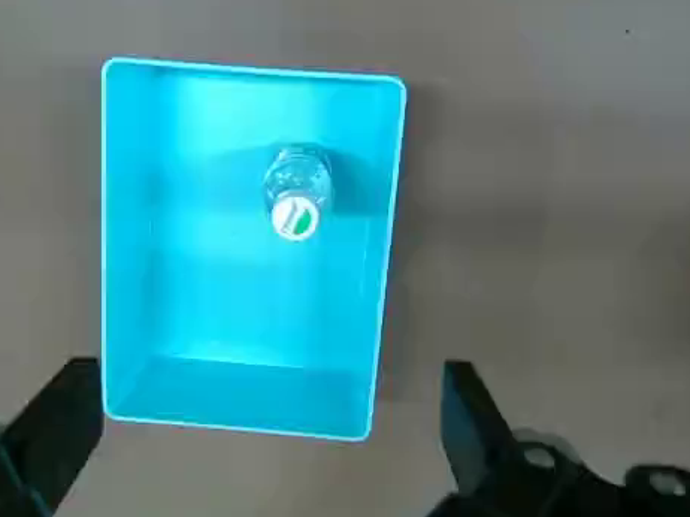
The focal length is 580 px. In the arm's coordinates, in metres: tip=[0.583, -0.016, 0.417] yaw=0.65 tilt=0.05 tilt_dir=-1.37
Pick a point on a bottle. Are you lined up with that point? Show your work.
Bottle: pixel (300, 193)
Spot straight below the gripper: (309, 184)
Error right in the picture ≈ -0.006 m
Error up in the picture ≈ -0.003 m
Picture right, in the arm's axes = (cos(yaw), sin(yaw)) = (cos(0.65), sin(0.65)) = (0.796, 0.605)
Picture up, in the arm's axes = (-sin(yaw), cos(yaw)) = (-0.605, 0.796)
Move = error right × picture right + error up × picture up = -0.006 × (0.796, 0.605) + (-0.003) × (-0.605, 0.796) = (-0.003, -0.006) m
Goal = tip + move = (0.583, -0.016) + (-0.003, -0.006) = (0.580, -0.022) m
Length of the move = √((-0.003)² + (-0.006)²) = 0.007 m
Lined up (within 0.02 m)? 0.007 < 0.02, so yes
